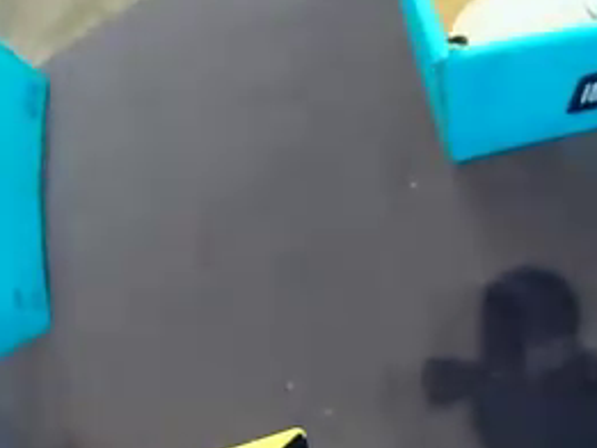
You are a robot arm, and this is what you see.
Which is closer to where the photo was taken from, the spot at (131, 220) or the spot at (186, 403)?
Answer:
That's the spot at (186, 403).
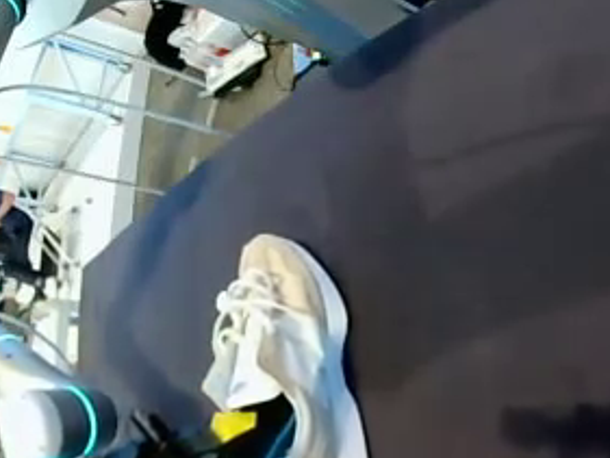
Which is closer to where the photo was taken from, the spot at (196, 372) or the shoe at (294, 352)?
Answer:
That's the shoe at (294, 352).
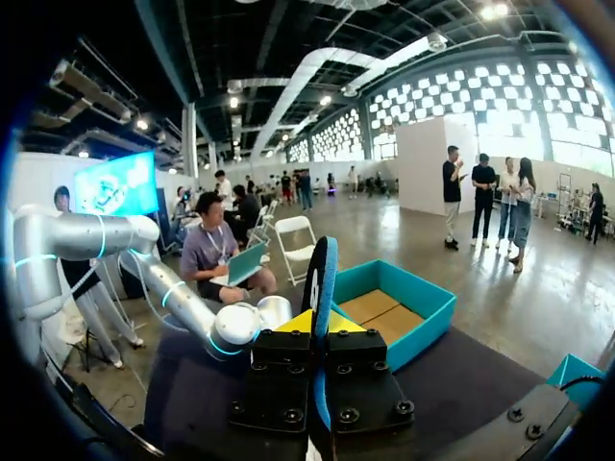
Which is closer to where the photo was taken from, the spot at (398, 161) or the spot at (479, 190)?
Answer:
That's the spot at (479, 190).
